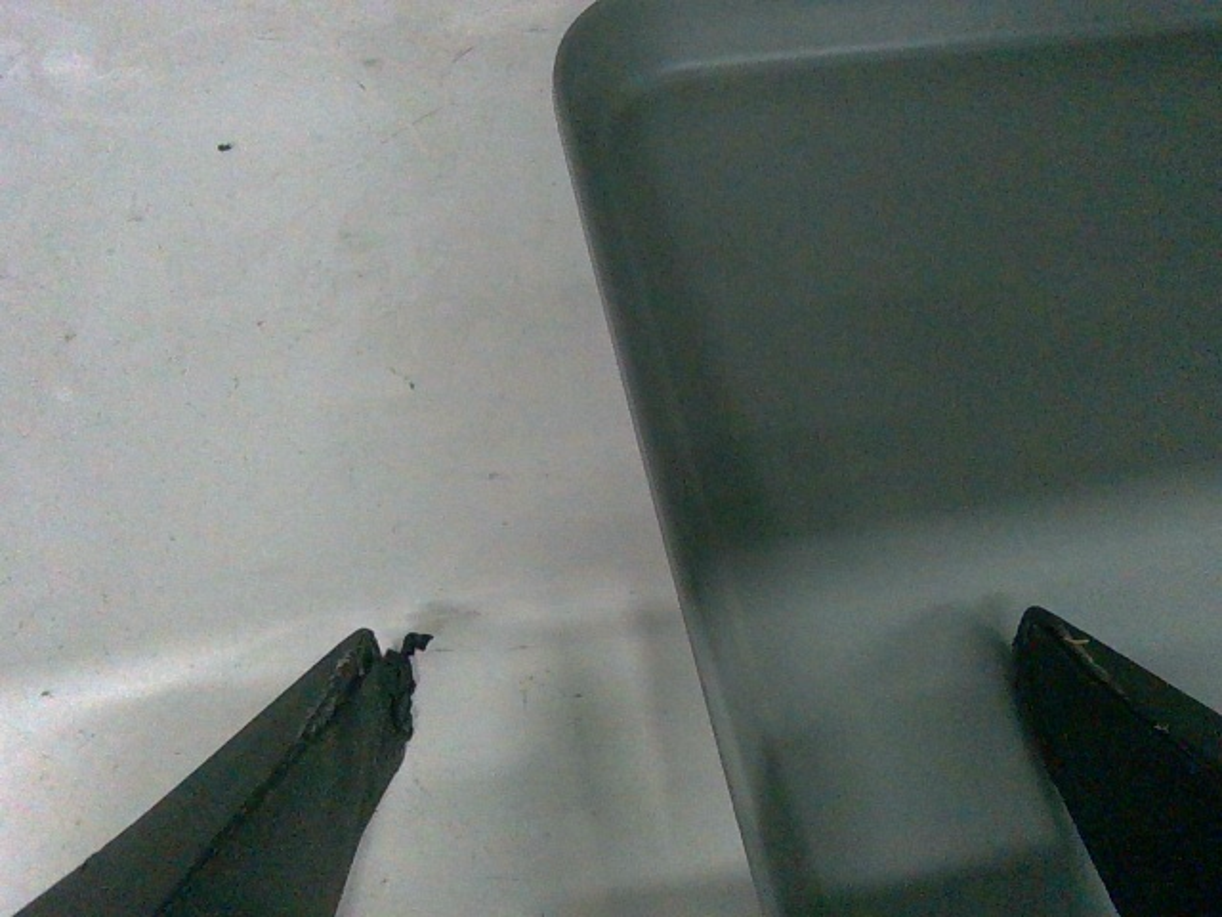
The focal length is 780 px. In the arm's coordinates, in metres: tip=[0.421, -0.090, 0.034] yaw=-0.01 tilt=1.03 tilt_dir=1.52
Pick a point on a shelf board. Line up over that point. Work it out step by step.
Shelf board: pixel (289, 383)
Where the gripper would land: (684, 667)
Gap right in the picture ≈ -0.064 m
Gap up in the picture ≈ 0.048 m
Picture right, in the arm's axes = (cos(yaw), sin(yaw)) = (cos(-0.01), sin(-0.01)) = (1.000, -0.010)
Picture up, in the arm's axes = (-sin(yaw), cos(yaw)) = (0.010, 1.000)
Move = gap right · picture right + gap up · picture up = -0.064 · (1.000, -0.010) + 0.048 · (0.010, 1.000) = (-0.064, 0.049) m
Target = tip + move = (0.421, -0.090) + (-0.064, 0.049) = (0.357, -0.041) m
Length of the move = √((-0.064)² + 0.049²) = 0.081 m
Lined up already (within 0.02 m)? 0.081 ≥ 0.02, so no
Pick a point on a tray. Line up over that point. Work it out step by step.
Tray: pixel (917, 383)
Where the gripper would land: (684, 667)
Gap right in the picture ≈ 0.042 m
Gap up in the picture ≈ 0.045 m
Picture right, in the arm's axes = (cos(yaw), sin(yaw)) = (cos(-0.01), sin(-0.01)) = (1.000, -0.010)
Picture up, in the arm's axes = (-sin(yaw), cos(yaw)) = (0.010, 1.000)
Move = gap right · picture right + gap up · picture up = 0.042 · (1.000, -0.010) + 0.045 · (0.010, 1.000) = (0.042, 0.045) m
Target = tip + move = (0.421, -0.090) + (0.042, 0.045) = (0.463, -0.045) m
Length of the move = √(0.042² + 0.045²) = 0.062 m
Lined up already (within 0.02 m)? 0.062 ≥ 0.02, so no
